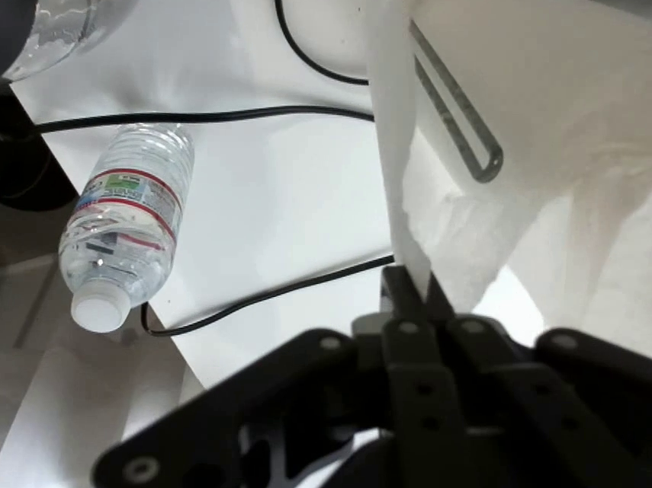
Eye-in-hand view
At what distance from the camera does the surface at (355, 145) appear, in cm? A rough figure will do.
Approx. 47 centimeters
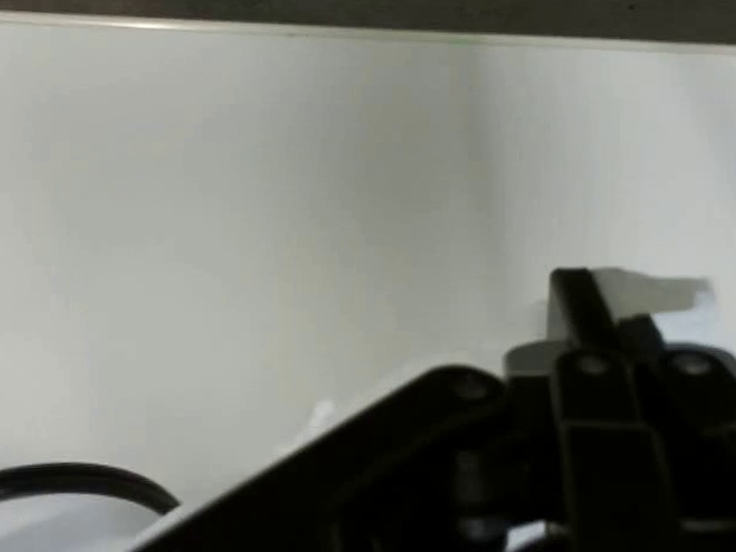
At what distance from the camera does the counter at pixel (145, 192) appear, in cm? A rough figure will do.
Approx. 22 centimeters
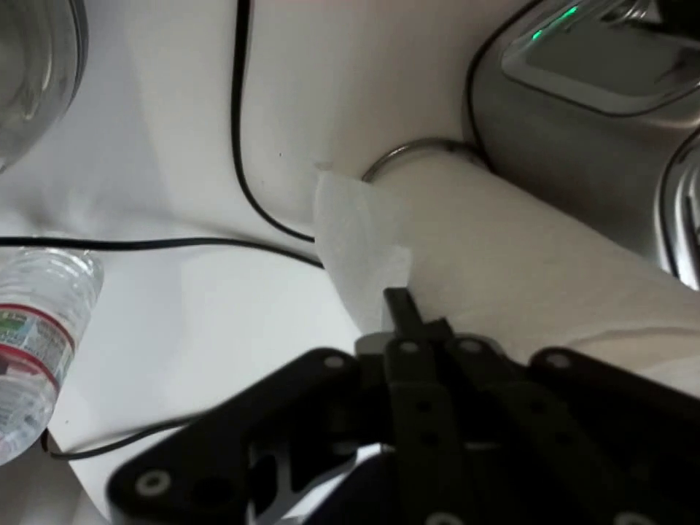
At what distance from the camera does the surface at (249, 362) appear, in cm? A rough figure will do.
Approx. 49 centimeters
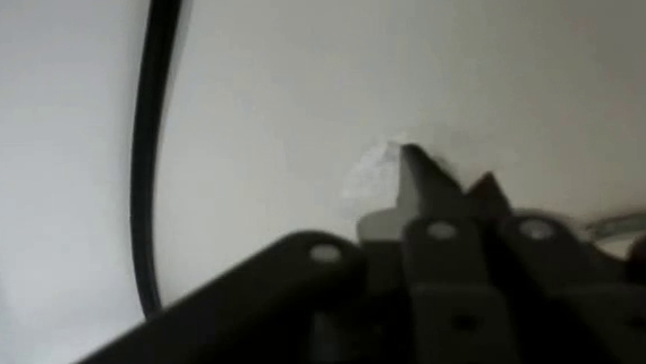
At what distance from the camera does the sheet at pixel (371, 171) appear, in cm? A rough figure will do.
Approx. 23 centimeters
